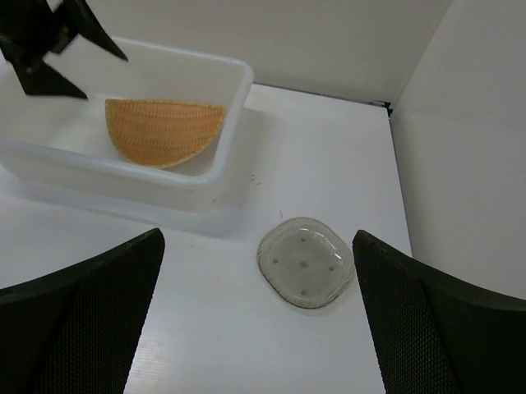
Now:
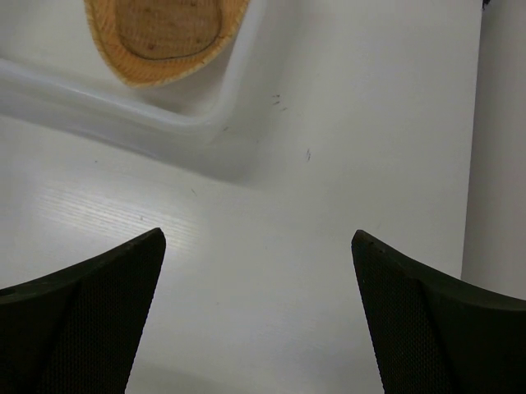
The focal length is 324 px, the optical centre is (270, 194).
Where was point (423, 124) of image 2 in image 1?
[364, 187]
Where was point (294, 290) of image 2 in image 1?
[283, 321]
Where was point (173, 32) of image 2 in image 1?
[171, 136]
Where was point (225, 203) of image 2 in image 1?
[218, 255]
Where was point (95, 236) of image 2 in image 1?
hidden
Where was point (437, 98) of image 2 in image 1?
[370, 170]
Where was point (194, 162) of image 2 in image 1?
[190, 225]
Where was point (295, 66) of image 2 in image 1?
[263, 155]
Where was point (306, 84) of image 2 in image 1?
[272, 167]
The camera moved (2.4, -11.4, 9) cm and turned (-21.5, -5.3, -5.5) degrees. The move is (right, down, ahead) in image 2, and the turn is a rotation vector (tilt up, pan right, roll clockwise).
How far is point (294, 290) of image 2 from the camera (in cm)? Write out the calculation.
In image 1: (283, 321)
Lens distortion: small
With the camera's turn undone = (283, 321) rotated by (21.5, 5.3, 5.5) degrees = (306, 196)
Disparity in y = 196 − 290 = -94 px
Pixels from centre = 196 − 194 = 2 px
Depth = (focal length × move down − pixels from centre × move ahead) ÷ disparity = (324 × (-11.4) − 2 × 9) ÷ (-94) = (-3693.6 − 18) ÷ (-94) = -3711.6 ÷ (-94) = 39.5 cm
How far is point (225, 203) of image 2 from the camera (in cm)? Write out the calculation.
In image 1: (218, 255)
Lens distortion: small
With the camera's turn undone = (218, 255) rotated by (21.5, 5.3, 5.5) degrees = (249, 128)
Disparity in y = 128 − 203 = -75 px
Pixels from centre = 128 − 194 = -66 px
Depth = (focal length × move down − pixels from centre × move ahead) ÷ disparity = (324 × (-11.4) − (-66) × 9) ÷ (-75) = (-3693.6 − (-594)) ÷ (-75) = -3099.6 ÷ (-75) = 41.3 cm
